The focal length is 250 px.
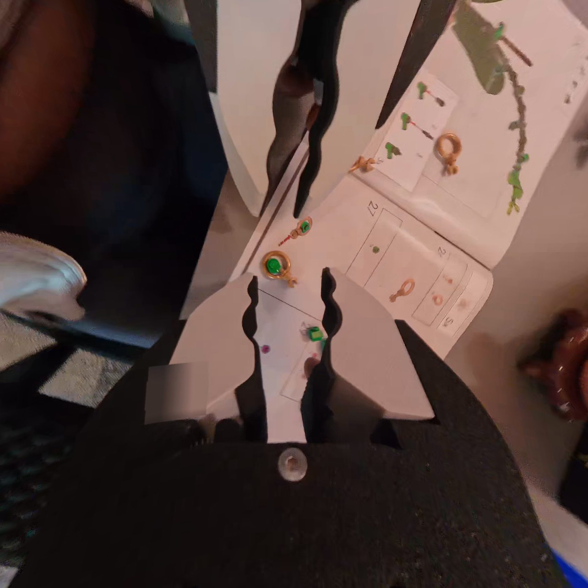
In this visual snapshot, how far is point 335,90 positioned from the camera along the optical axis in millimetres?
97

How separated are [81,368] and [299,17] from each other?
102.9 centimetres

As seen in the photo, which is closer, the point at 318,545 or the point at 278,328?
the point at 318,545

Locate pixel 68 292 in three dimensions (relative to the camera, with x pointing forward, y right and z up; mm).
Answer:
(221, -203, 2)

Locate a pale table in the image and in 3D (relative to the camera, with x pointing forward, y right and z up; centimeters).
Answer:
(540, 254), at (20.4, 20.4, 3.3)

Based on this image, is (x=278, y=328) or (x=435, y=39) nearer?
(x=435, y=39)

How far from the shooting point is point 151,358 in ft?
0.251

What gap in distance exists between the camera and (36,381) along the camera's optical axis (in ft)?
0.937

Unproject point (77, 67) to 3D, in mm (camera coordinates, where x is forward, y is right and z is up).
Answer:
(157, -138, 144)

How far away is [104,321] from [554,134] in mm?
448

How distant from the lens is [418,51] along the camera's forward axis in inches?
3.72

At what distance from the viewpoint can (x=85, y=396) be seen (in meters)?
0.792

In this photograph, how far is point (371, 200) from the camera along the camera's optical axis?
17.3 cm

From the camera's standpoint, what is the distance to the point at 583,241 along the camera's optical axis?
0.211 metres

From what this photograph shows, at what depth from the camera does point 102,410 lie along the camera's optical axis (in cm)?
6.2

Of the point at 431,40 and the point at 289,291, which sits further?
the point at 289,291

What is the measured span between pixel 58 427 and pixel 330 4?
299 millimetres

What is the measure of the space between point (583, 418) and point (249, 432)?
26.3 cm
